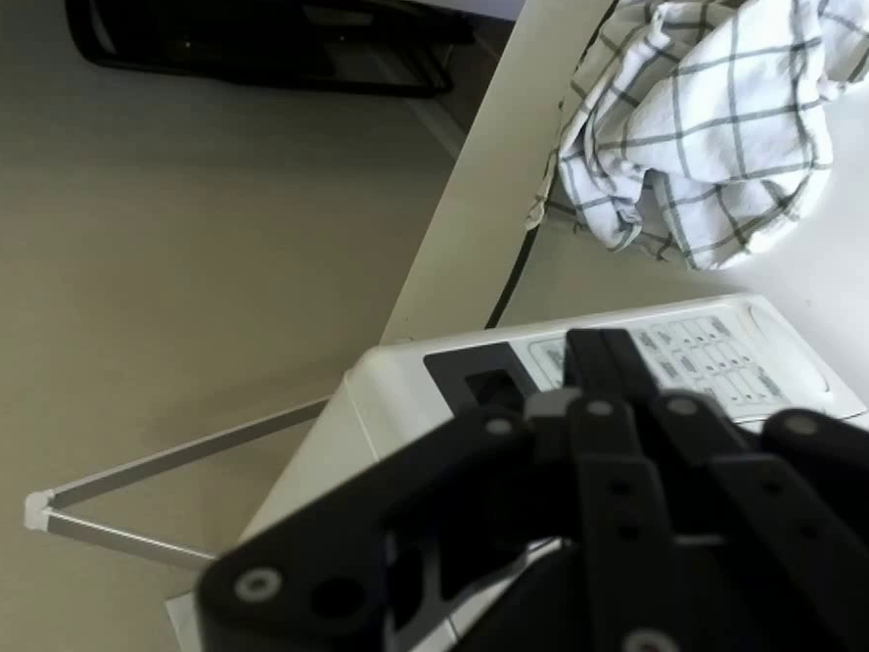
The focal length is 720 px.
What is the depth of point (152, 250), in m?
1.210
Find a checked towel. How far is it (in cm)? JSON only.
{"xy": [746, 28], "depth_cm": 43.0}
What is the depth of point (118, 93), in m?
1.495
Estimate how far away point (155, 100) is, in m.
1.521
